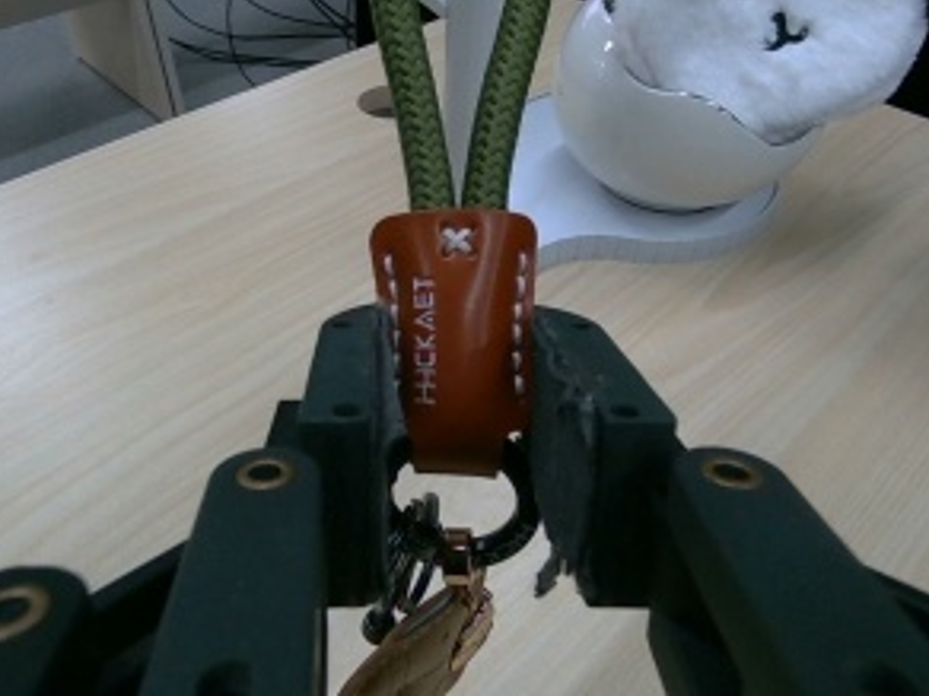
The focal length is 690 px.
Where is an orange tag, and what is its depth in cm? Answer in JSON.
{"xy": [453, 255], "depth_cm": 9.3}
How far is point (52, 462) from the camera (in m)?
0.274
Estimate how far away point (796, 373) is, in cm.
30.5
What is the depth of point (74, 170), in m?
0.429
